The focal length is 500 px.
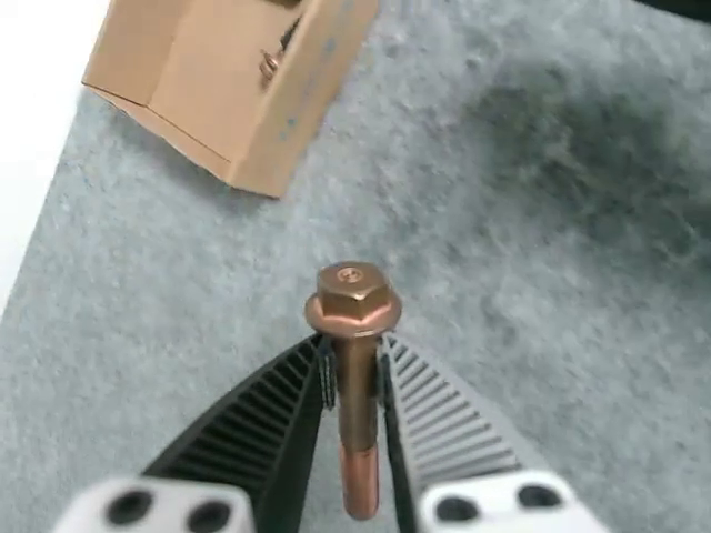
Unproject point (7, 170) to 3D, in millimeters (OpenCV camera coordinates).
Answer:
(-282, -78, 406)

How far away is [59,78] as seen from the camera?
15.77 inches

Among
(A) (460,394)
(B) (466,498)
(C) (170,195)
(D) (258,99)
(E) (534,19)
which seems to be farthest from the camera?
(C) (170,195)

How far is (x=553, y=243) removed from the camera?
0.806ft

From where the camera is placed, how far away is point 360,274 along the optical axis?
0.114 metres

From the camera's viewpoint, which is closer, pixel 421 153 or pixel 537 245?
pixel 537 245

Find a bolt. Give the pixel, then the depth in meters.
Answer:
[352, 356], 0.114 meters

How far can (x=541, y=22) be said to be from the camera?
252mm

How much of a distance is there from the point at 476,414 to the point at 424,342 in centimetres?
18.3

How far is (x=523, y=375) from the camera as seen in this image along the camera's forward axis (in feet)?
0.820

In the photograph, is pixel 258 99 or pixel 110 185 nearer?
pixel 258 99

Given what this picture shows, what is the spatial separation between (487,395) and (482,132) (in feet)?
0.449

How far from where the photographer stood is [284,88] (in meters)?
0.269

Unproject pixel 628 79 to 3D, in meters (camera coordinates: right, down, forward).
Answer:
(0.127, -0.087, 0.233)

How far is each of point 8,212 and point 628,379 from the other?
470 millimetres

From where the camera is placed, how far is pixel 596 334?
0.236m

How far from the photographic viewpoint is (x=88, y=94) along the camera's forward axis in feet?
1.366

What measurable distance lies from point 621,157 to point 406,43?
0.434ft
